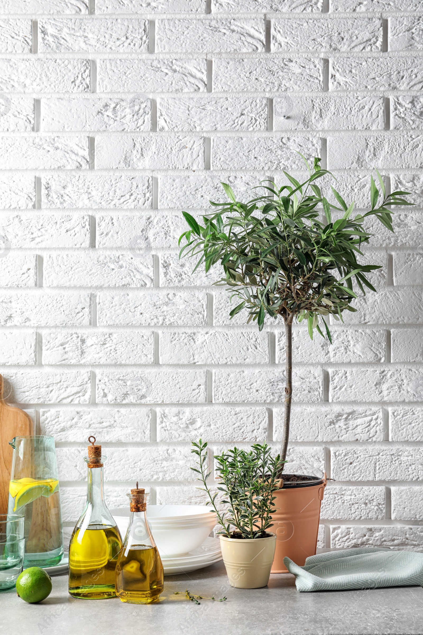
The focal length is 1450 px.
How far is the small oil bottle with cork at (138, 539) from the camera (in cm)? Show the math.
Edges: (139, 488), (139, 603)
Actual span ≈ 18.2 cm
Span in pixels = 603 − 488 = 115 px
Depth = focal length × actual span / span in pixels = 1450 × 18.2 / 115 = 229.5 cm
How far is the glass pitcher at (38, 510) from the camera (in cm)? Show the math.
Edges: (29, 436), (39, 566)
Actual span ≈ 22.1 cm
Span in pixels = √((39 − 29)² + (566 − 436)²) = 130 px
Depth = focal length × actual span / span in pixels = 1450 × 22.1 / 130 = 246.5 cm
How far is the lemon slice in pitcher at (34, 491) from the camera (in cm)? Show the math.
Edges: (9, 493), (58, 487)
Actual span ≈ 8.4 cm
Span in pixels = √((58 − 9)² + (493 − 487)²) = 49 px
Depth = focal length × actual span / span in pixels = 1450 × 8.4 / 49 = 248.6 cm
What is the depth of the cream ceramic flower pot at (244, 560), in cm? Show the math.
Edges: (220, 548), (275, 548)
Actual span ≈ 8.7 cm
Span in pixels = 275 − 220 = 55 px
Depth = focal length × actual span / span in pixels = 1450 × 8.7 / 55 = 229.4 cm
